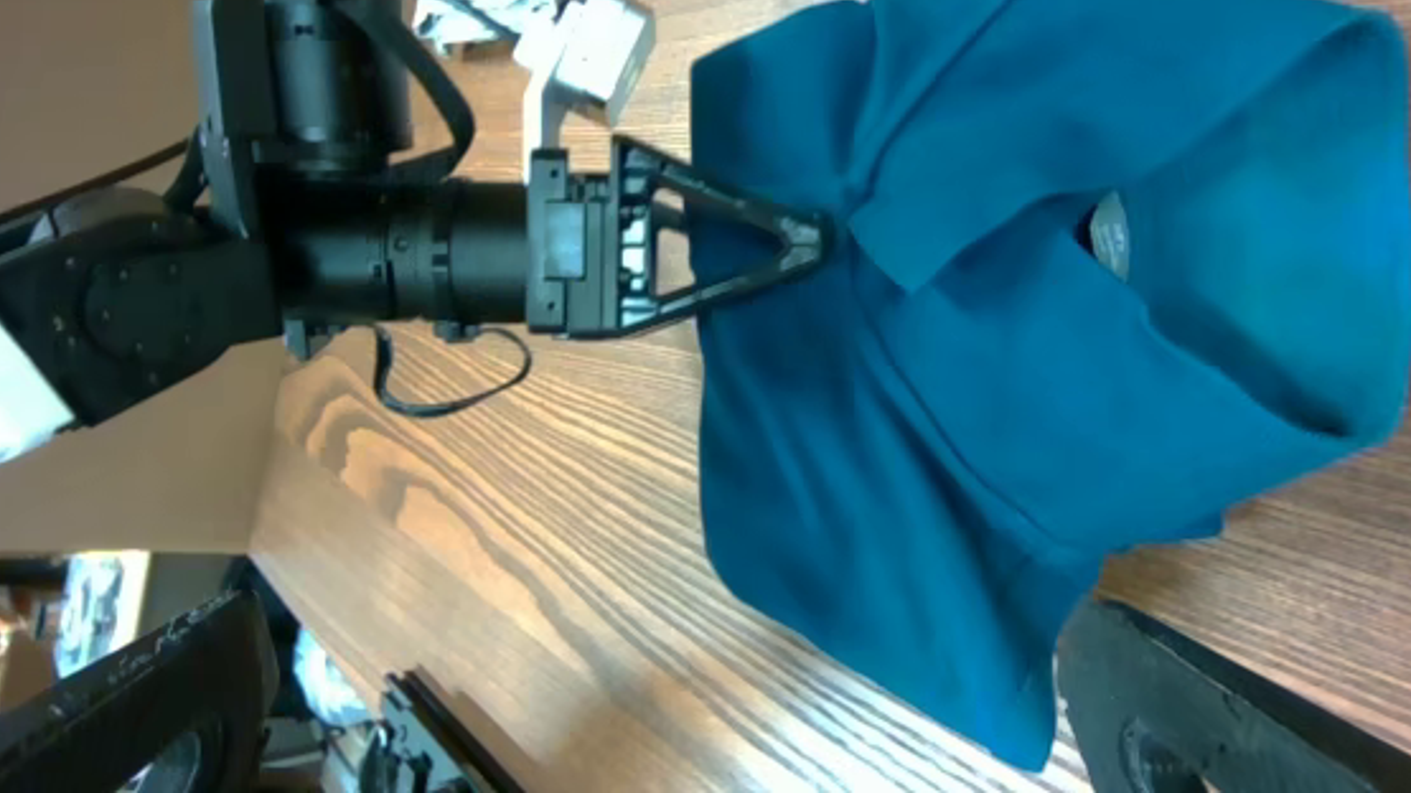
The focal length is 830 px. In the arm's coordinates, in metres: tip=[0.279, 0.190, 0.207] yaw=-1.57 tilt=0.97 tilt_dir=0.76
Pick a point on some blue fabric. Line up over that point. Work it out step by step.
Blue fabric: pixel (992, 413)
Where the gripper would land: (1198, 561)
Offset right in the picture ≈ -0.051 m
Offset up in the picture ≈ 0.048 m
Picture right, in the arm's axes = (cos(yaw), sin(yaw)) = (cos(-1.57), sin(-1.57)) = (0.001, -1.000)
Picture up, in the arm's axes = (-sin(yaw), cos(yaw)) = (1.000, 0.001)
Move = offset right × picture right + offset up × picture up = -0.051 × (0.001, -1.000) + 0.048 × (1.000, 0.001) = (0.048, 0.051) m
Goal = tip + move = (0.279, 0.190) + (0.048, 0.051) = (0.327, 0.241) m
Length of the move = √(0.048² + 0.051²) = 0.070 m
Lined up to begin with (within 0.02 m)? 0.070 ≥ 0.02, so no
